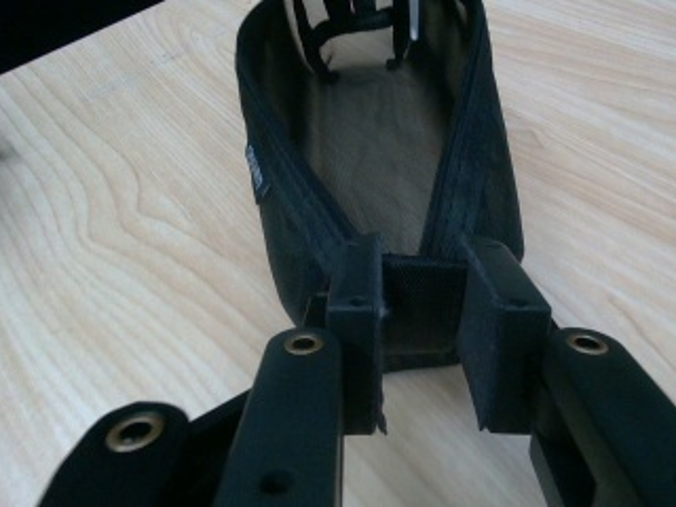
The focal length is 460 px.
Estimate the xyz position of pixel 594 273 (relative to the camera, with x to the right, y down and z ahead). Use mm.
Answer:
(103, 8, 177)

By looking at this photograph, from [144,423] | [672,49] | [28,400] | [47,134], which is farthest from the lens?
[47,134]

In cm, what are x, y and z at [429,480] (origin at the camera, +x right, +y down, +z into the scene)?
(2.9, 7.2, 14.3)

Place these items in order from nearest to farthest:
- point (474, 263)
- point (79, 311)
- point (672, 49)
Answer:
point (474, 263) < point (79, 311) < point (672, 49)

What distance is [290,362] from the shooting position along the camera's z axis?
0.07 metres

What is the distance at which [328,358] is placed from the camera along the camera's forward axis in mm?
69

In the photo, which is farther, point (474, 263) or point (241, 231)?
point (241, 231)

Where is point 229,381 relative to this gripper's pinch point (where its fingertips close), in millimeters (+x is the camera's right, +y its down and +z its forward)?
(-58, 41, 63)

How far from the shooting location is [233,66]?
1.011 feet

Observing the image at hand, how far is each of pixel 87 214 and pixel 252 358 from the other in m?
0.13

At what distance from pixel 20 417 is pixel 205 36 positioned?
0.886 feet

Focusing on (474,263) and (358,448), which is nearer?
(474,263)

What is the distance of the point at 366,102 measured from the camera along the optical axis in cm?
25.1

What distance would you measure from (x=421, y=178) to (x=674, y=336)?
4.73 inches

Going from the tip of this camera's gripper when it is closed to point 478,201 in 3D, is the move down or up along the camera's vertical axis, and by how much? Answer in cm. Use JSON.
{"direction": "up", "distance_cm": 2.1}

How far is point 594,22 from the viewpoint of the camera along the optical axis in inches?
11.10

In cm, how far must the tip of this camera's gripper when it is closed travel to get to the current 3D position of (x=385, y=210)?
9.9

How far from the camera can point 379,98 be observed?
0.25 meters

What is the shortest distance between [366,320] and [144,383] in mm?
136

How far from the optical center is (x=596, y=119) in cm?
22.9

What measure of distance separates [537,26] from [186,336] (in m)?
0.28

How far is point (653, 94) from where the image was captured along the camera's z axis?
234mm

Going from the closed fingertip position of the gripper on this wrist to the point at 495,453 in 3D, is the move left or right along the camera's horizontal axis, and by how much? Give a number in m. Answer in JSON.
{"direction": "right", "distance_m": 0.033}

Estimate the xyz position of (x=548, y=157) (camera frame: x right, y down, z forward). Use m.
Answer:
(0.103, -0.047, 0.218)

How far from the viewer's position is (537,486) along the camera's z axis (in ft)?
0.45

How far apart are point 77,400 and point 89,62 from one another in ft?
0.85
